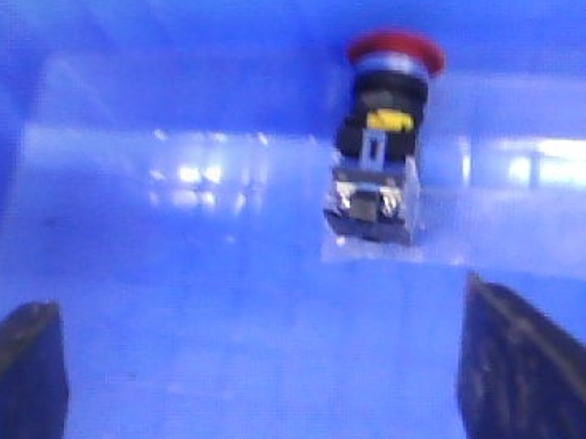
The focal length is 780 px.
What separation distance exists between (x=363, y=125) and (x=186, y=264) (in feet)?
0.308

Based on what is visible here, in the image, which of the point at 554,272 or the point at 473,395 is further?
the point at 554,272

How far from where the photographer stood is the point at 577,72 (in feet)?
1.030

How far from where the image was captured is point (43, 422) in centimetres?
10.6

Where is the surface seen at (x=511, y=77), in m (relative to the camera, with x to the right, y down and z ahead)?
(0.088, -0.057, 0.319)

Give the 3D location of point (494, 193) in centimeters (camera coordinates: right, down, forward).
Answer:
(7.7, -1.0, 30.9)

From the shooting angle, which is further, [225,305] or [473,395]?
[225,305]

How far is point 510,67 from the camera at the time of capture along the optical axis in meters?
0.320

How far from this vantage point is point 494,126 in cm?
31.6

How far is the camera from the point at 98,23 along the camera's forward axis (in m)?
0.334

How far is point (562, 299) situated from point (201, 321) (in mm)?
134

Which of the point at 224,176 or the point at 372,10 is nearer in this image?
the point at 372,10

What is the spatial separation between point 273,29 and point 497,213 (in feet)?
0.383

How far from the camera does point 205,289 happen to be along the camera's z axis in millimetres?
319

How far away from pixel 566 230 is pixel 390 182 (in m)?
0.070

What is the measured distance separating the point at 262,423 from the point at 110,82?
0.543 ft

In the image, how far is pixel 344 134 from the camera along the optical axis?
292 millimetres

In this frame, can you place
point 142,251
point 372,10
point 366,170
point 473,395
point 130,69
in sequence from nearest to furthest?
1. point 473,395
2. point 366,170
3. point 372,10
4. point 142,251
5. point 130,69

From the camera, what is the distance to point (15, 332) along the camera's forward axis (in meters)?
0.101

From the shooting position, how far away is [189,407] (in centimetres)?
30.5

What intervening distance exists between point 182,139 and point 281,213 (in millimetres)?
57

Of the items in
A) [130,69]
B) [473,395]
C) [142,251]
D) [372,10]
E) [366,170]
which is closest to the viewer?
[473,395]

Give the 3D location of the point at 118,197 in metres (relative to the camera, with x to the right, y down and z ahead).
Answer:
(-0.075, -0.010, 0.338)
